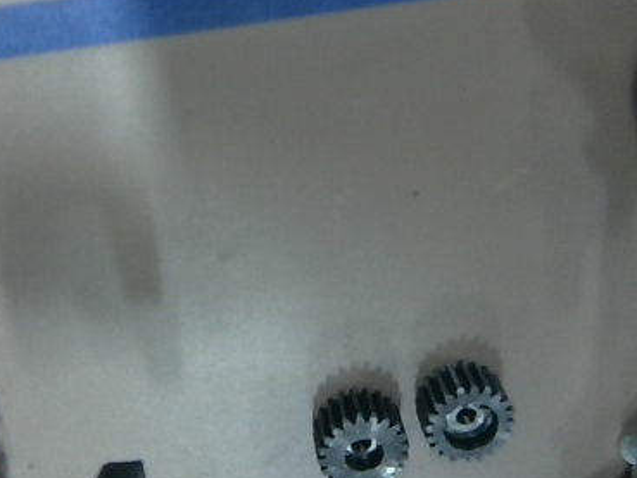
In terms of depth, which comes first from the camera: the spot at pixel [499, 69] or the spot at pixel [228, 418]? Answer: the spot at pixel [499, 69]
Calculate the distance from the spot at pixel [403, 33] to the spot at pixel [132, 225]. Measure in cm. Answer: 7.0 centimetres
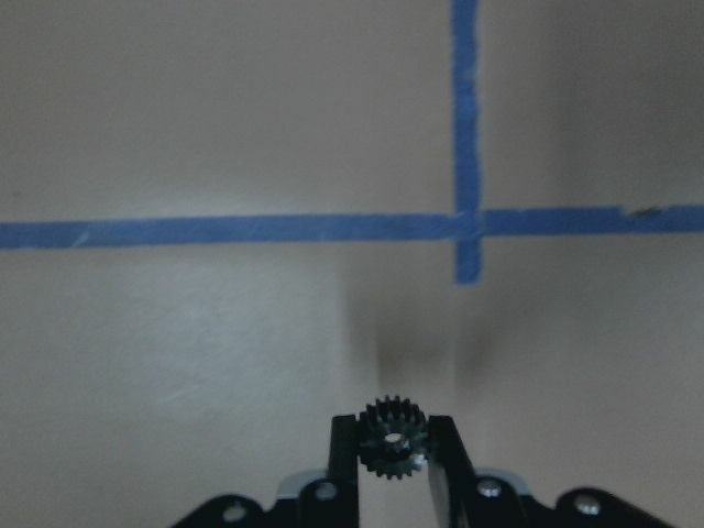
Calculate the distance from the spot at pixel [351, 389] to the spot at pixel [620, 293]. Measure in cm. Answer: 10.4 centimetres
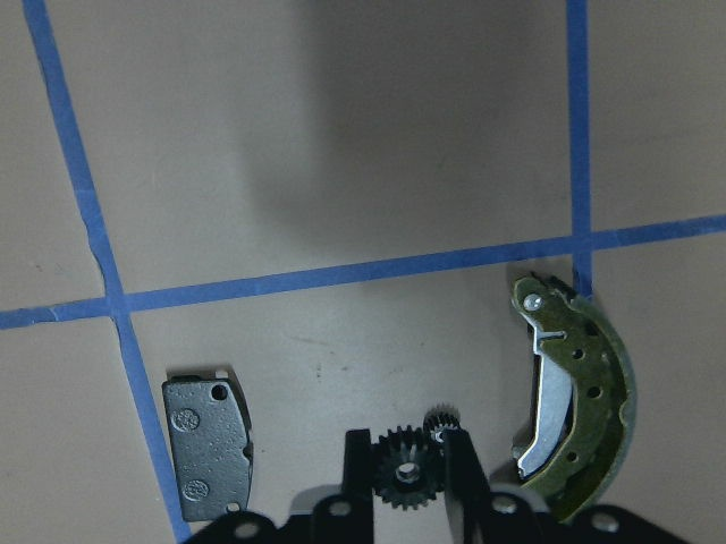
Calculate the distance from the spot at pixel [61, 366] to the spot at pixel [267, 126]. Measure in cm. Answer: 16.7 centimetres
